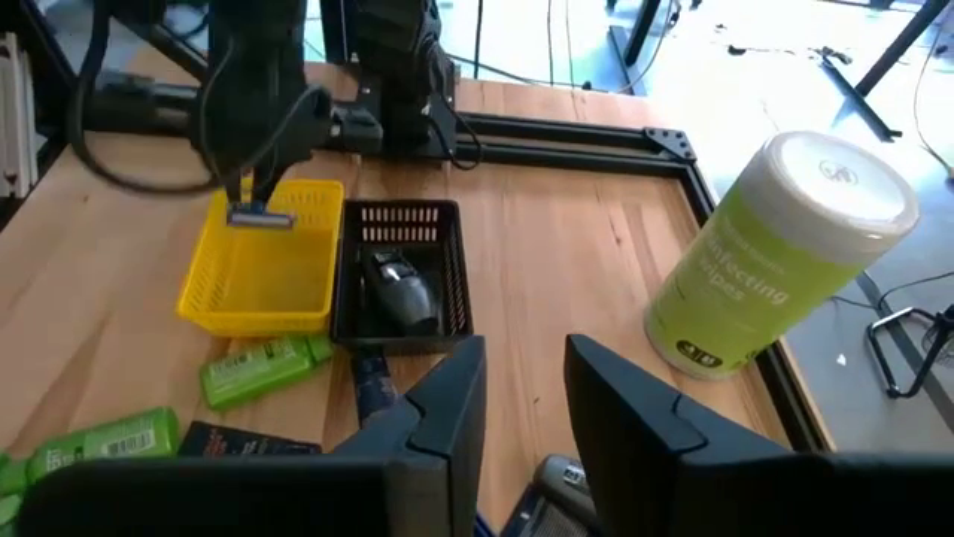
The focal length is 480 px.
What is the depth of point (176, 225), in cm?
47.4
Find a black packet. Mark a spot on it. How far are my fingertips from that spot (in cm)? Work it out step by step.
Where the fingertips would meet: at (533, 351), depth ≈ 10.9 cm
Black packet: at (213, 440), depth ≈ 35.1 cm
Forward = object depth − fingertip depth = 35.1 − 10.9 = 24.2 cm
Right of the fingertips ≈ -21.1 cm
Down from the fingertips ≈ 10.8 cm
Straight-line distance = √(forward² + right² + down²) = √(24.2² + (-21.1)² + 10.8²) = 33.9 cm
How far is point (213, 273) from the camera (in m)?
0.41
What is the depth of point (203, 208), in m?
0.49
